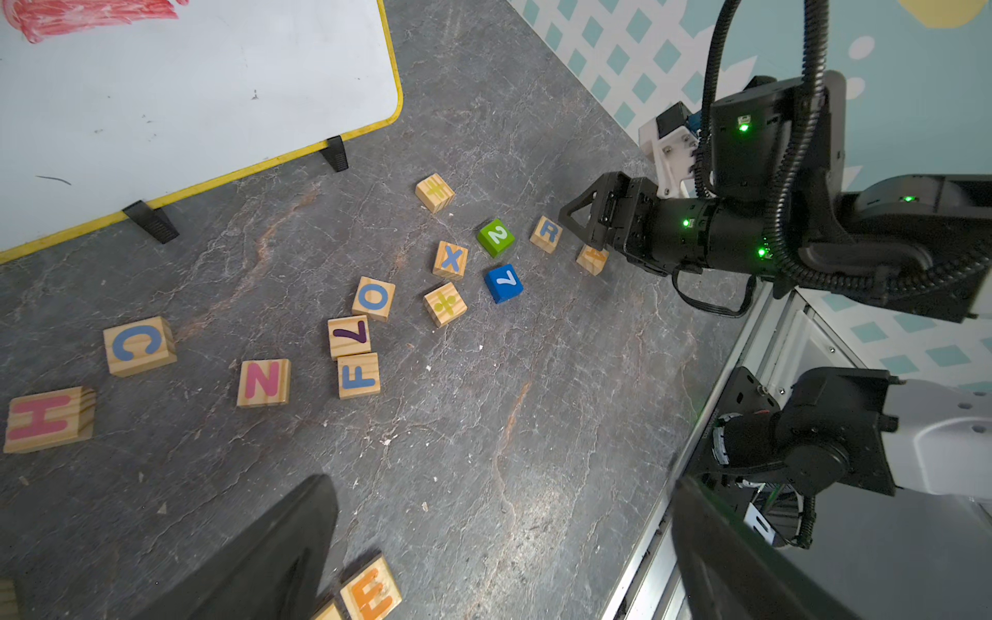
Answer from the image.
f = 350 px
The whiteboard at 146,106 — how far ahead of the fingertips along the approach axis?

Roughly 20.7 cm

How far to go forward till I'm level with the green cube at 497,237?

Roughly 29.7 cm

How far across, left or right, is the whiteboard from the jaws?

24.4 cm to the left

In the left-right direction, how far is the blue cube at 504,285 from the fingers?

0.5 cm to the right

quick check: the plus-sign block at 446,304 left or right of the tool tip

Left

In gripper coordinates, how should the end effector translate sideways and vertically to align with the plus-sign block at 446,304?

5.0 cm to the left, 6.1 cm down

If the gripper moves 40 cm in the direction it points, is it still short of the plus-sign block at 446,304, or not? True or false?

False

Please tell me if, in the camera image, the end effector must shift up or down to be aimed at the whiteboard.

Up

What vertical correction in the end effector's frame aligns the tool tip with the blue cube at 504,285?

5.8 cm down

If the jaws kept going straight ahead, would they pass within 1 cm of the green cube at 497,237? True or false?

False

